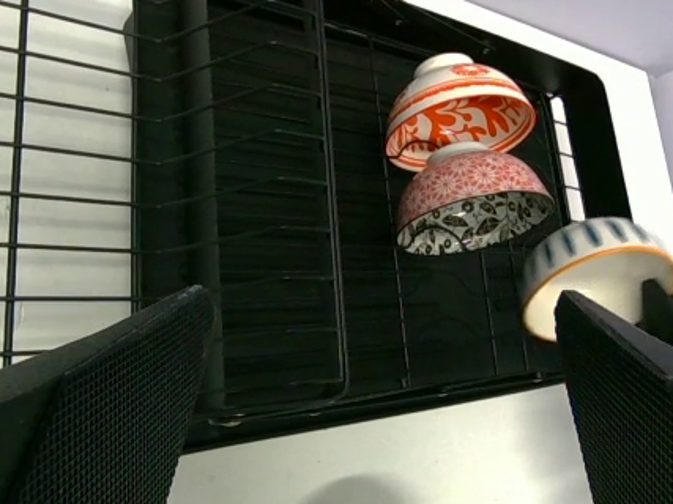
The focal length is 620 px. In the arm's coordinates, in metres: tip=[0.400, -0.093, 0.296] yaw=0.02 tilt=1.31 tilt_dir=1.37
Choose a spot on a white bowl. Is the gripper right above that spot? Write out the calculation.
White bowl: at (602, 259)
Going straight down, the gripper lands at: (91, 385)
Error right in the image ≈ 0.266 m
Error up in the image ≈ 0.090 m
Image right, in the arm's axes = (cos(yaw), sin(yaw)) = (cos(0.02), sin(0.02)) = (1.000, 0.020)
Image up, in the arm's axes = (-sin(yaw), cos(yaw)) = (-0.020, 1.000)
Move = error right × image right + error up × image up = 0.266 × (1.000, 0.020) + 0.090 × (-0.020, 1.000) = (0.264, 0.095) m
Goal = tip + move = (0.400, -0.093) + (0.264, 0.095) = (0.664, 0.002) m
Length of the move = √(0.264² + 0.095²) = 0.281 m
Lined up (within 0.02 m)? 0.281 ≥ 0.02, so no
